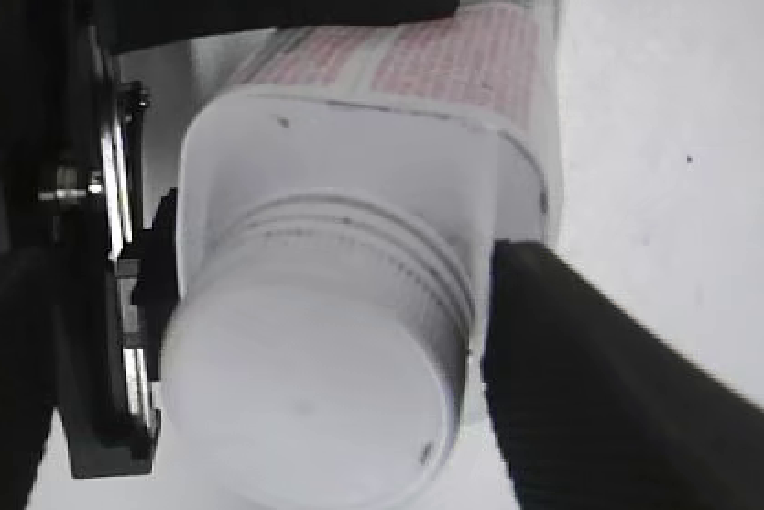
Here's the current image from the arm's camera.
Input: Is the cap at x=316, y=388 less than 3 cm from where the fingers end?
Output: Yes
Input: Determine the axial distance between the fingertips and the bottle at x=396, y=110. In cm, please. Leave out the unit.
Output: 1.4
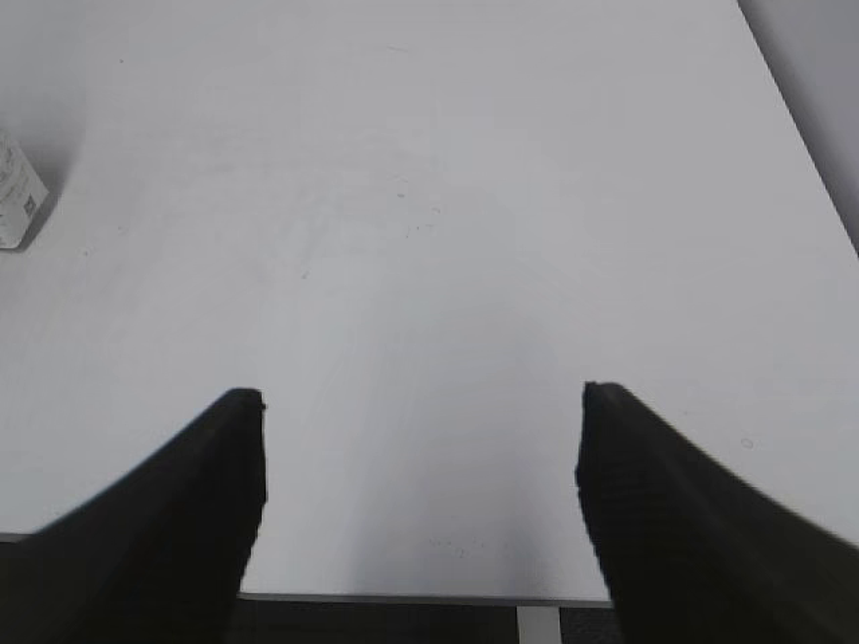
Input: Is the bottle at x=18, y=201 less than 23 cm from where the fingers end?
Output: No
